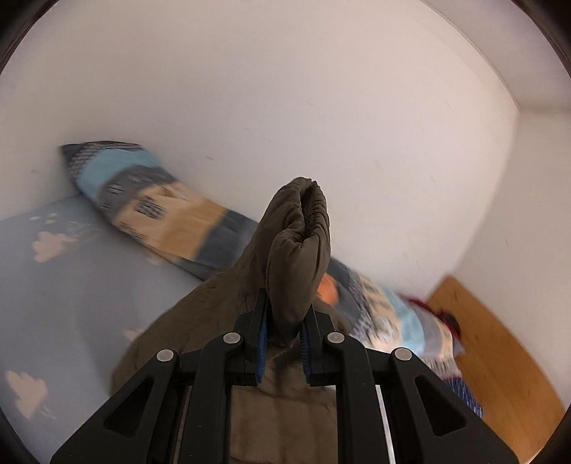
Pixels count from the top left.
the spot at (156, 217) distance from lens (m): 0.60
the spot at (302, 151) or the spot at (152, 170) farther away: spot at (302, 151)
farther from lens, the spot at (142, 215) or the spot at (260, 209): spot at (260, 209)
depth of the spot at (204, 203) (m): 0.93
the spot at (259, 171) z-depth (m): 1.02
